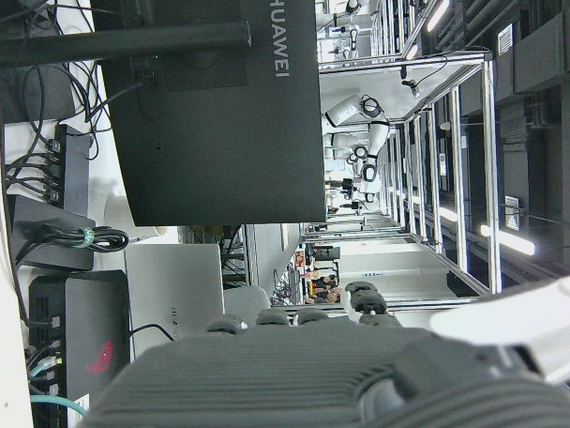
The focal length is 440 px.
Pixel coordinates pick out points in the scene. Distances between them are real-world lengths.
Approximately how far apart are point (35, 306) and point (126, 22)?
0.422 meters

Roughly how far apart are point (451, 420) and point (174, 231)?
3.557 ft

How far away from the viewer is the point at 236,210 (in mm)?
731

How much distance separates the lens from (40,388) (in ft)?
1.901

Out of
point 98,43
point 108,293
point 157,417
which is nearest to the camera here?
point 157,417

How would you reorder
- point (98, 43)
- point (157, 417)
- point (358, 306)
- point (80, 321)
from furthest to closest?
point (80, 321) → point (98, 43) → point (358, 306) → point (157, 417)

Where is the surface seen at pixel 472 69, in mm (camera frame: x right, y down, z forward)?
(849, -654, 1974)

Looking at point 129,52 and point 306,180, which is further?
point 306,180

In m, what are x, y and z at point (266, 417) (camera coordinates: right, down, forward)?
(-0.003, 0.038, 0.081)

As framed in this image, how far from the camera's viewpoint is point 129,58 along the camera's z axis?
639mm

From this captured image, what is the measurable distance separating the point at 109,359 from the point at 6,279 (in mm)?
282

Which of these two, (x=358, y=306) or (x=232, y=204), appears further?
(x=232, y=204)

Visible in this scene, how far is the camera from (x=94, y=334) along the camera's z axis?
0.668 meters

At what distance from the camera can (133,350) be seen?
0.827 meters

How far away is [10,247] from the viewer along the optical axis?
497 mm

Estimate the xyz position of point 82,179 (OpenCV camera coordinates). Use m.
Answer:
(-0.339, -0.057, 0.729)

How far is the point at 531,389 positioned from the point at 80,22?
34.37 inches

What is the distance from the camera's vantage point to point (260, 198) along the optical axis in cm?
71.5

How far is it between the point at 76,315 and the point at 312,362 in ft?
2.055

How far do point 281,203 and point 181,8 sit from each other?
0.324m

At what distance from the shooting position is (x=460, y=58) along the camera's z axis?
1755mm

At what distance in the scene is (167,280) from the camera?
816 mm

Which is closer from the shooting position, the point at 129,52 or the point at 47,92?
the point at 129,52
